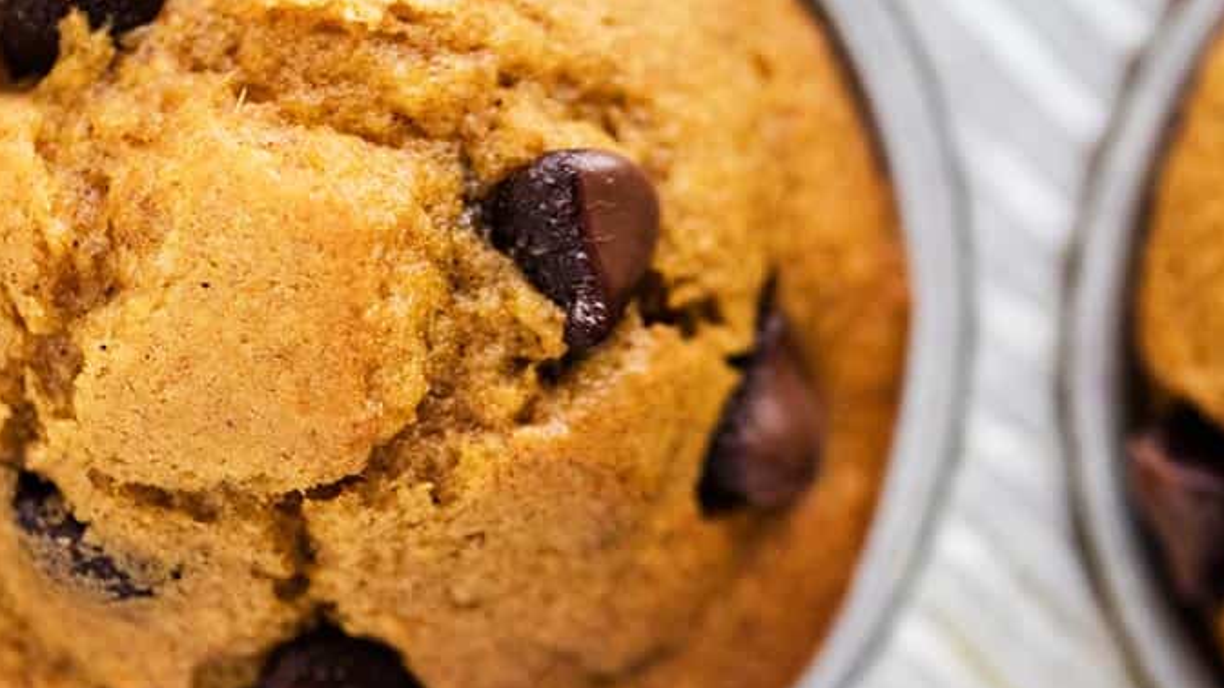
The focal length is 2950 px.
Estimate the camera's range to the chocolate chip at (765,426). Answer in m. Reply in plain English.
Depth: 0.159 metres.
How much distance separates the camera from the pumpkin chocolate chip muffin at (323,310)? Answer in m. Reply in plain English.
It's 0.147 metres away.
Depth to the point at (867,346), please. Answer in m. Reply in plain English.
Depth: 0.174 metres.
